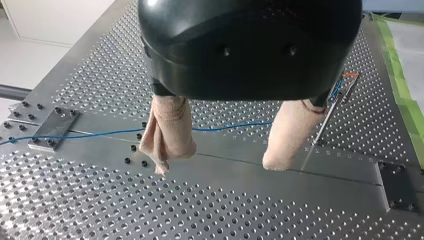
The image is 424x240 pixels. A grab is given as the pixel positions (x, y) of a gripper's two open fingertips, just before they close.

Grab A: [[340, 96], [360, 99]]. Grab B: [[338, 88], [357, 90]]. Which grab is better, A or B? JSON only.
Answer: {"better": "B", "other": "misses"}

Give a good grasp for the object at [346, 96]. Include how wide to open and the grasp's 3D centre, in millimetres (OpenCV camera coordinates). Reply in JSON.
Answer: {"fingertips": [[335, 80], [359, 93]], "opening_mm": 44, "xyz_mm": [217, -70, 502]}

